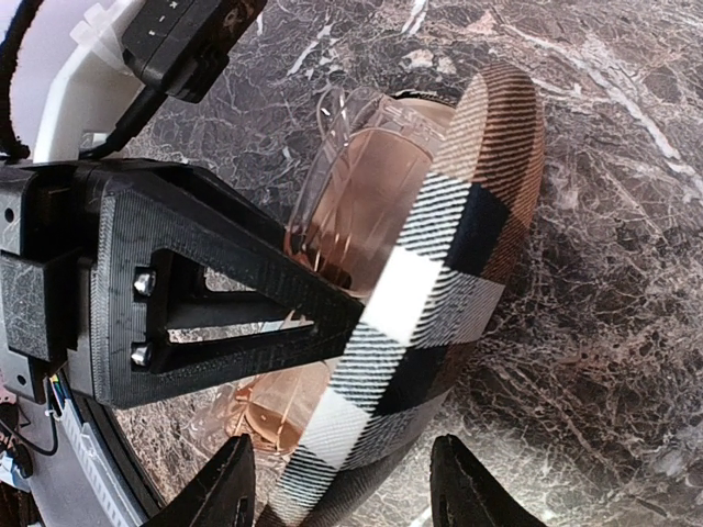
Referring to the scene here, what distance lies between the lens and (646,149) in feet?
0.34

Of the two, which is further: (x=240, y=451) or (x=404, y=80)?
(x=404, y=80)

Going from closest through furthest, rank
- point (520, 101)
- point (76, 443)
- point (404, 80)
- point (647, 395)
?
point (520, 101) < point (647, 395) < point (404, 80) < point (76, 443)

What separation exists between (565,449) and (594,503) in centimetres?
2.8

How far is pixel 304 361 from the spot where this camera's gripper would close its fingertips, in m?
0.03

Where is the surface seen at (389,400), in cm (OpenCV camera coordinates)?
(1.0, 2.8, 7.5)

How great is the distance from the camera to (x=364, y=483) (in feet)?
0.28

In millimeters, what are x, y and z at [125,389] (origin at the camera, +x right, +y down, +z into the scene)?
(-57, 33, 85)

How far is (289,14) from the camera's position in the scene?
206 mm

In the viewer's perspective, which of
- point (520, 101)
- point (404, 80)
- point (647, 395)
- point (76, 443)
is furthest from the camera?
point (76, 443)

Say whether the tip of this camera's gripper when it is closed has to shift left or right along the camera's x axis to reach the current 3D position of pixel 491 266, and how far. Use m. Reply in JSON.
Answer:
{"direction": "right", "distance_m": 0.032}

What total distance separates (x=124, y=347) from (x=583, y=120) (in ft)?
0.56

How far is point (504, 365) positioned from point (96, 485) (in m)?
0.40

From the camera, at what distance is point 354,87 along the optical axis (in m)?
0.17

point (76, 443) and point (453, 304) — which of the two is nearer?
point (453, 304)

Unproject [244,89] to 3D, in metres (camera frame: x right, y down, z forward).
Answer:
(-0.061, -0.111, 0.217)

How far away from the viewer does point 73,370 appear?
81 mm

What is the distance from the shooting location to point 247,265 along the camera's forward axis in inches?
3.46

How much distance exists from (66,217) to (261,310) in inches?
3.17

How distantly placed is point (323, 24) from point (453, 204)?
0.18 m

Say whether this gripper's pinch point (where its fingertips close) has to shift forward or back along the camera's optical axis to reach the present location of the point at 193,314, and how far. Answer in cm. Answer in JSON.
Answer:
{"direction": "forward", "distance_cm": 4.4}

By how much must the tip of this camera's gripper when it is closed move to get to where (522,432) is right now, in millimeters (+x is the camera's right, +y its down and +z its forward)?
(67, 11, 26)

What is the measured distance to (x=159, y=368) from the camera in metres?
0.09

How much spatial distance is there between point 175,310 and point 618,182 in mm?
174

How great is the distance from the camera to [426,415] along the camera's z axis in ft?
0.28

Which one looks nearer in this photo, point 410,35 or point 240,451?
point 240,451

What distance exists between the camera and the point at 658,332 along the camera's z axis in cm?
9.9
